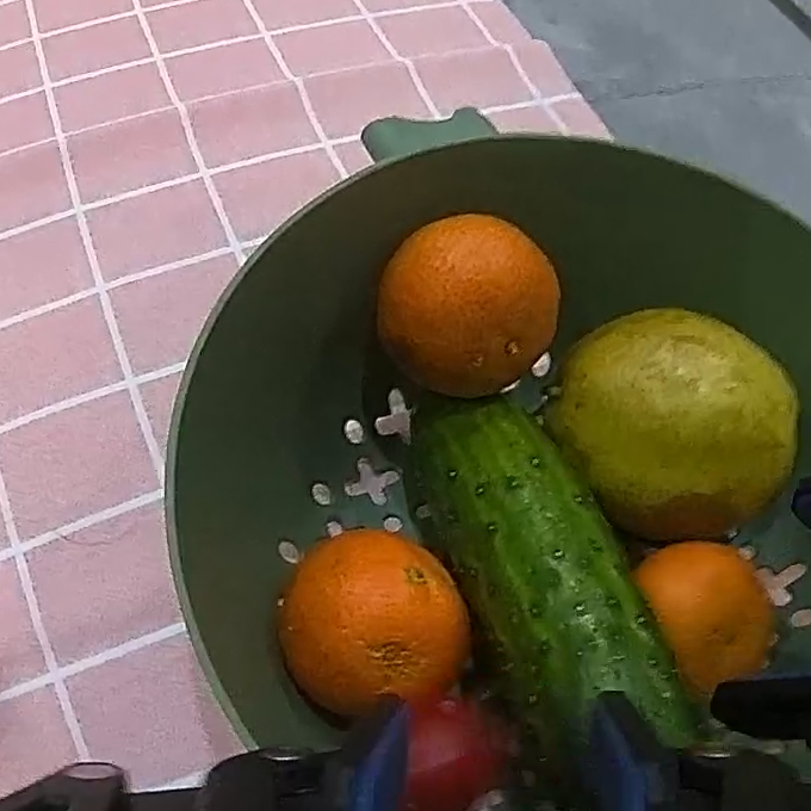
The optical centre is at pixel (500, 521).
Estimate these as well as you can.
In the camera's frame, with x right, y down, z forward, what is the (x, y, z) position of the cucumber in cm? (0.8, 1.3, 19.6)
